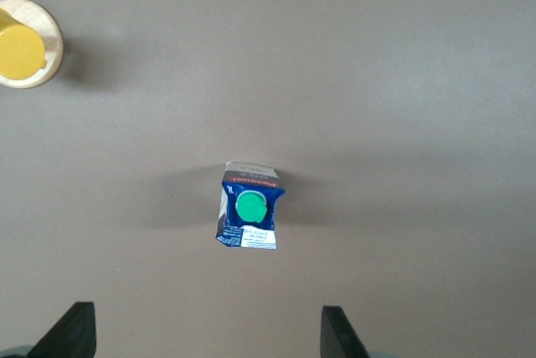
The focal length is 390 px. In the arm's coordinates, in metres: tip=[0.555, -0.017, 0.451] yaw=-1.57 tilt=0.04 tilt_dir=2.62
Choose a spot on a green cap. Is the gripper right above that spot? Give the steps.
Green cap: at (251, 201)
Spot straight below the gripper: (228, 209)
Offset right in the picture ≈ 0.025 m
Offset up in the picture ≈ 0.010 m
Picture right, in the arm's axes = (cos(yaw), sin(yaw)) = (cos(-1.57), sin(-1.57)) = (0.001, -1.000)
Picture up, in the arm's axes = (-sin(yaw), cos(yaw)) = (1.000, 0.001)
Move = offset right * picture right + offset up * picture up = 0.025 * (0.001, -1.000) + 0.010 * (1.000, 0.001) = (0.010, -0.025) m
Target = tip + move = (0.555, -0.017) + (0.010, -0.025) = (0.565, -0.042) m
Length of the move = sqrt(0.010^2 + (-0.025)^2) = 0.027 m
Lined up (within 0.02 m)? 0.027 >= 0.02, so no
